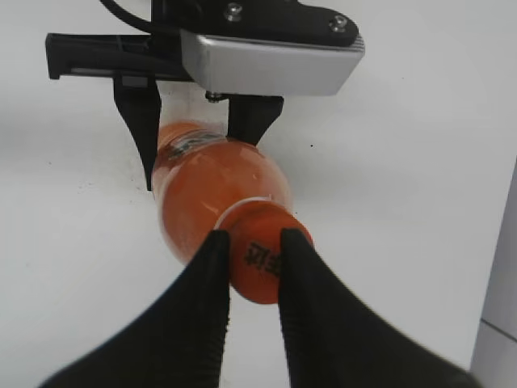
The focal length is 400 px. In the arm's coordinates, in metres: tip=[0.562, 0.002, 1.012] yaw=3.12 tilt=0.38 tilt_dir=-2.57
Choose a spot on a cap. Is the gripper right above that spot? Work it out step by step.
Cap: at (258, 267)
Spot straight below the gripper: (256, 262)
Gap right in the image ≈ -0.002 m
Gap up in the image ≈ 0.003 m
Image right, in the arm's axes = (cos(yaw), sin(yaw)) = (cos(3.12), sin(3.12)) = (-1.000, 0.022)
Image up, in the arm's axes = (-sin(yaw), cos(yaw)) = (-0.022, -1.000)
Move = gap right * image right + gap up * image up = -0.002 * (-1.000, 0.022) + 0.003 * (-0.022, -1.000) = (0.002, -0.003) m
New position = tip + move = (0.562, 0.002) + (0.002, -0.003) = (0.564, -0.001) m
Length of the move = sqrt(0.002^2 + (-0.003)^2) = 0.004 m
Lined up (within 0.02 m)? 0.004 < 0.02, so yes
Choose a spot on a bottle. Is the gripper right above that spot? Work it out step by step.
Bottle: at (210, 194)
Spot straight below the gripper: (256, 262)
Gap right in the image ≈ -0.007 m
Gap up in the image ≈ 0.015 m
Image right, in the arm's axes = (cos(yaw), sin(yaw)) = (cos(3.12), sin(3.12)) = (-1.000, 0.022)
Image up, in the arm's axes = (-sin(yaw), cos(yaw)) = (-0.022, -1.000)
Move = gap right * image right + gap up * image up = -0.007 * (-1.000, 0.022) + 0.015 * (-0.022, -1.000) = (0.007, -0.015) m
New position = tip + move = (0.562, 0.002) + (0.007, -0.015) = (0.569, -0.013) m
Length of the move = sqrt(0.007^2 + (-0.015)^2) = 0.017 m
Lined up (within 0.02 m)? 0.017 < 0.02, so yes
